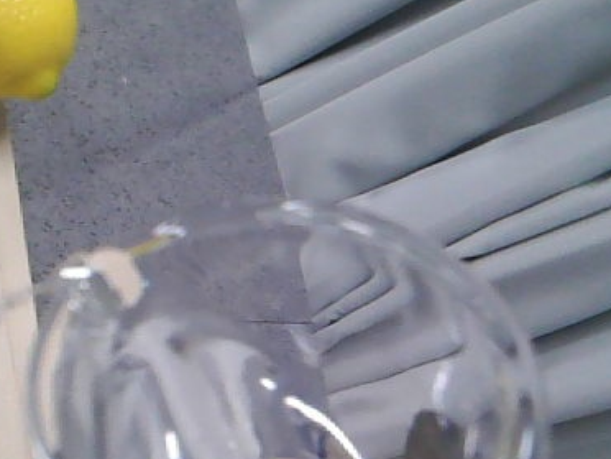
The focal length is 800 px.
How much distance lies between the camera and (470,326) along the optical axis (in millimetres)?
119

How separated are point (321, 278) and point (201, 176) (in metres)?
0.448

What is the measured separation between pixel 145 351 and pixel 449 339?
0.163 feet

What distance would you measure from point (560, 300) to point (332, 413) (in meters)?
0.489

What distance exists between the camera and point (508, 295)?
22.58 inches

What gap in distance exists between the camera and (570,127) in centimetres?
57.4

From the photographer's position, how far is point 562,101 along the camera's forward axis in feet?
2.002

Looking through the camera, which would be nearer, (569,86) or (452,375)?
(452,375)

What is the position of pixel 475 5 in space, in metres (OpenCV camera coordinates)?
(0.124, -0.163, 0.603)

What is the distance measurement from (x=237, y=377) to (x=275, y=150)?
0.585 metres

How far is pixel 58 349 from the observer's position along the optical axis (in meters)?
0.068

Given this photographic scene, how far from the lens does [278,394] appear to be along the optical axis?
0.306 ft

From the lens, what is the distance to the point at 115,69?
490 mm

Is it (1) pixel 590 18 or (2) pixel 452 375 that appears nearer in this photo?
(2) pixel 452 375

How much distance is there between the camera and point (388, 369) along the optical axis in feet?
0.378

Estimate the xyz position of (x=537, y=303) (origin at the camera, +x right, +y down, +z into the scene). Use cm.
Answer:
(16.2, 5.2, 57.1)

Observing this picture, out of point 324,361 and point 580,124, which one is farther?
point 580,124

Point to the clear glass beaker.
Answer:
(280, 438)
